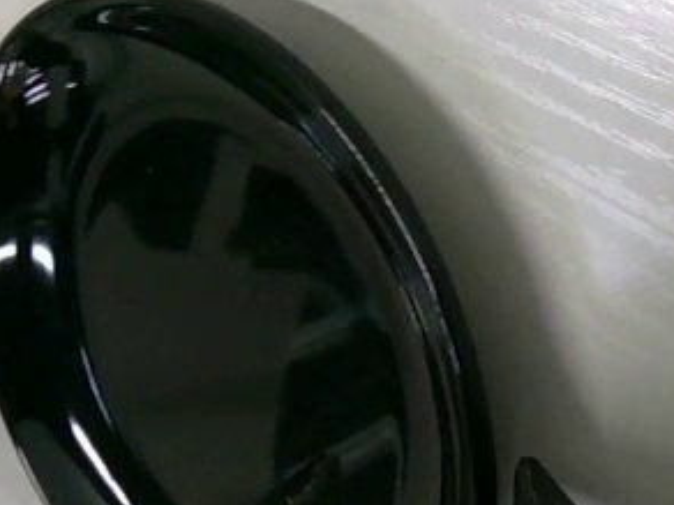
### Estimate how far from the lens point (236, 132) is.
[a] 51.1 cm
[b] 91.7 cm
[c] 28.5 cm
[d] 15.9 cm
[d] 15.9 cm

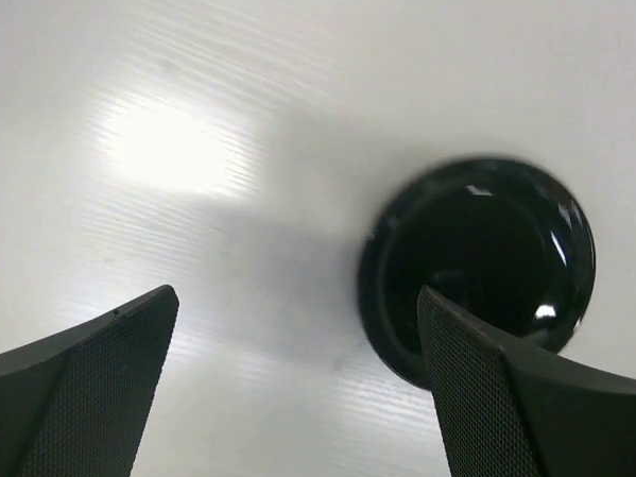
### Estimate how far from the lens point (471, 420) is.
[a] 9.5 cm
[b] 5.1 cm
[a] 9.5 cm

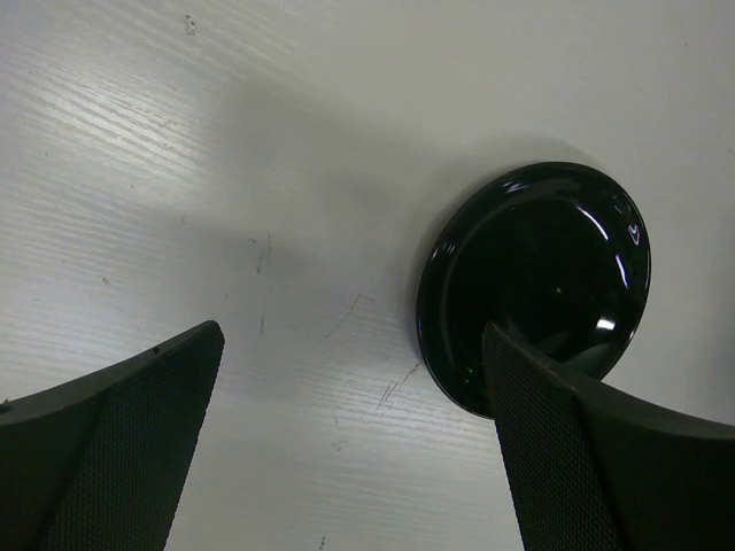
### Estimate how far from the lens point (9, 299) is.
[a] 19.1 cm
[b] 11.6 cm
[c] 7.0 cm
[a] 19.1 cm

